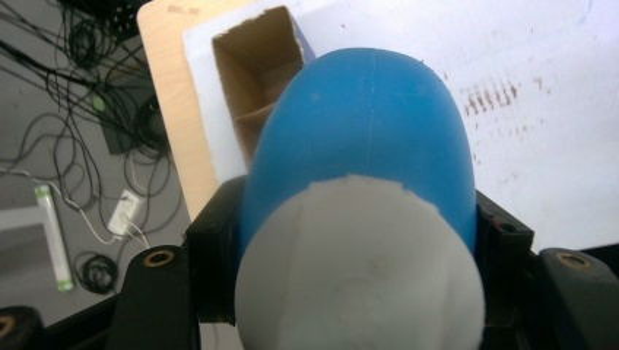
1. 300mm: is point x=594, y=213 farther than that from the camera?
Yes.
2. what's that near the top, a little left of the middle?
it's an open brown cardboard box.
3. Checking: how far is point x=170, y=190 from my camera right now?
In this image, the depth of point x=170, y=190 is roughly 1342mm.
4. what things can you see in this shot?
a blue and white rounded object, black gripper parts, a small cardboard box, a table with a white covering, and cables on the floor.
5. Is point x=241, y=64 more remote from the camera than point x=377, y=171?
Yes.
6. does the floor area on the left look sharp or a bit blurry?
a bit blurry
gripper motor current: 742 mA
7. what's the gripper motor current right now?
742 mA
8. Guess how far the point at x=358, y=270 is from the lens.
From the look of it, the point at x=358, y=270 is 55mm from the camera.
